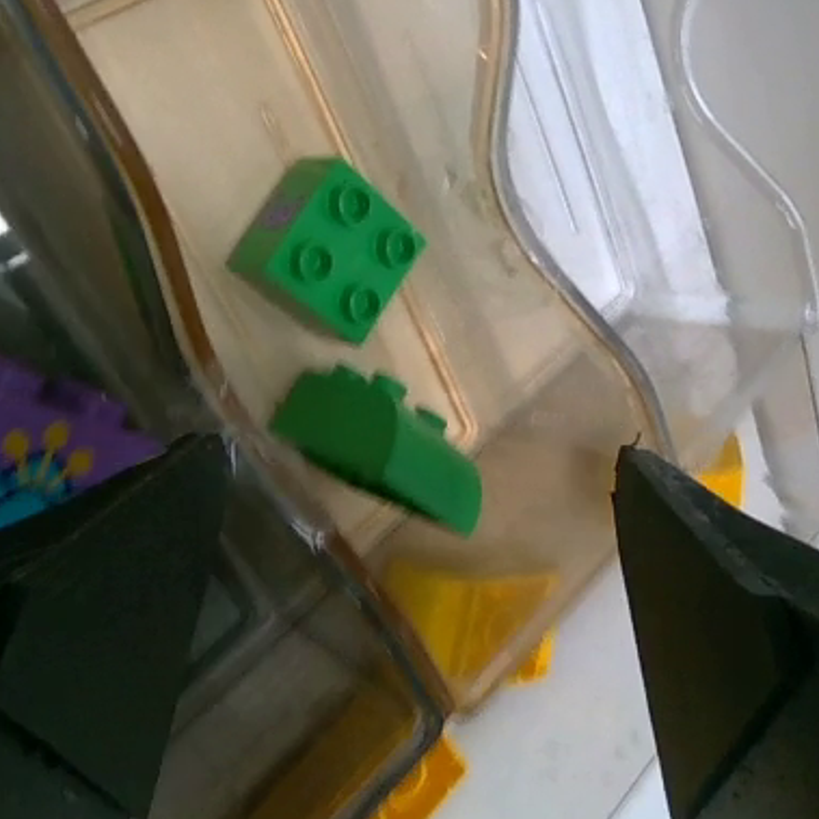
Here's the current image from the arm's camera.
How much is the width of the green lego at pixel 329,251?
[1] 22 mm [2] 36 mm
2
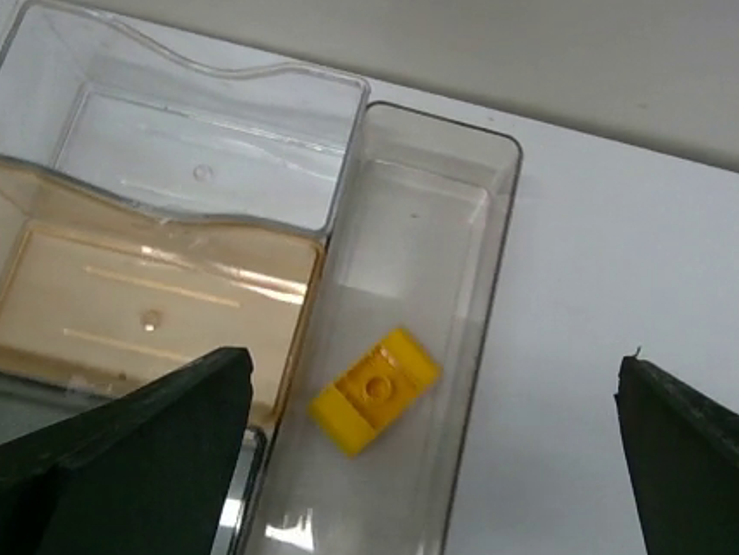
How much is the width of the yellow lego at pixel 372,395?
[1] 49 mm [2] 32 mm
2
